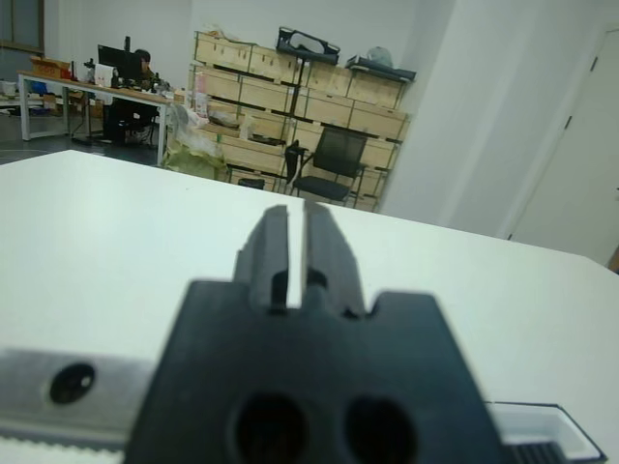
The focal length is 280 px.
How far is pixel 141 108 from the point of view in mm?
3545

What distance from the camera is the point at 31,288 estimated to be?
0.263 metres

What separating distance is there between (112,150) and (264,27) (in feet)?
7.318

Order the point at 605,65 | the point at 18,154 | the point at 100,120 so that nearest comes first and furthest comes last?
1. the point at 605,65
2. the point at 18,154
3. the point at 100,120

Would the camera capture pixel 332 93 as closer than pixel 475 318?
No

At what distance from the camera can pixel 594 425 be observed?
0.799 feet

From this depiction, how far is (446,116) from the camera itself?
91.92 inches

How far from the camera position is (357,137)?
2.481 meters

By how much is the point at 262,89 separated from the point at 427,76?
1.552m

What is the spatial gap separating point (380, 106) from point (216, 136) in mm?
1592

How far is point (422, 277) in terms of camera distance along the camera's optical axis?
1.456 feet

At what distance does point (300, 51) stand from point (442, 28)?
4.138ft

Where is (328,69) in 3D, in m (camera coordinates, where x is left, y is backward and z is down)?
(-0.329, -2.826, -1.637)

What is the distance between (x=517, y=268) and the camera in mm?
562

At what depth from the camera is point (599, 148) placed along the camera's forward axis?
180.3 cm

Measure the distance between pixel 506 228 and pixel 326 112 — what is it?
6.364 ft

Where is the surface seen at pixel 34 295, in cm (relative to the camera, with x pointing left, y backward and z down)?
(24.0, -25.7, 5.7)

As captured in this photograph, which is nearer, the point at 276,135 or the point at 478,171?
the point at 478,171

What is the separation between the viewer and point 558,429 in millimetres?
208

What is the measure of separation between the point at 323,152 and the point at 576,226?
1895 millimetres

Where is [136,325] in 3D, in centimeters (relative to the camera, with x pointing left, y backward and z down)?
(14.0, -25.2, 8.1)

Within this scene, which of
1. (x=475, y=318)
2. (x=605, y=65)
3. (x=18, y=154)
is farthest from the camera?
(x=18, y=154)
